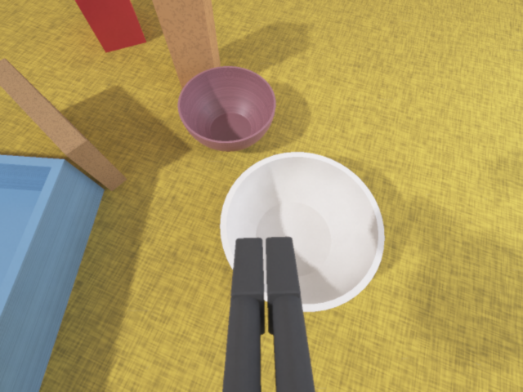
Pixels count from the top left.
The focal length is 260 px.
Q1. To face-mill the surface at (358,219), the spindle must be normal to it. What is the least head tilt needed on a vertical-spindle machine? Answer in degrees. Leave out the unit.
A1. 70

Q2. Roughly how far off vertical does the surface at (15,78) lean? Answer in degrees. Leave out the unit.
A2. 90

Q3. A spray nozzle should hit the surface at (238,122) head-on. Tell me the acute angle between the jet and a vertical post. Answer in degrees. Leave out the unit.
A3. 0

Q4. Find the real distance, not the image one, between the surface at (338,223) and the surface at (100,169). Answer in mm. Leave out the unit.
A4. 229

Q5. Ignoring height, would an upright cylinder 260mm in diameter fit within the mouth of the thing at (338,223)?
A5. No.

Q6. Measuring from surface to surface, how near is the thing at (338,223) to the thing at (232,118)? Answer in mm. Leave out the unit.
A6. 29

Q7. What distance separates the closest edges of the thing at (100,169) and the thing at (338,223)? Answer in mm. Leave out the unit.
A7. 118

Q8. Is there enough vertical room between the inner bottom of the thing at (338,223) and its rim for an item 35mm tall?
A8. Yes.

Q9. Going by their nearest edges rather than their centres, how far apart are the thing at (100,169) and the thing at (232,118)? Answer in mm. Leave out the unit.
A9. 76

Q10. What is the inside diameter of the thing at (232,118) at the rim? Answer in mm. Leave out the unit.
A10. 93

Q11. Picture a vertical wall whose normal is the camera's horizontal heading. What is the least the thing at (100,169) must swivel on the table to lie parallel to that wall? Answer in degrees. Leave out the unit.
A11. 42

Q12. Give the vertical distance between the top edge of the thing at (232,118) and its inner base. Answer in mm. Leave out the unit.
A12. 44

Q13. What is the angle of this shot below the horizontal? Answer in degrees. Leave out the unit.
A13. 68

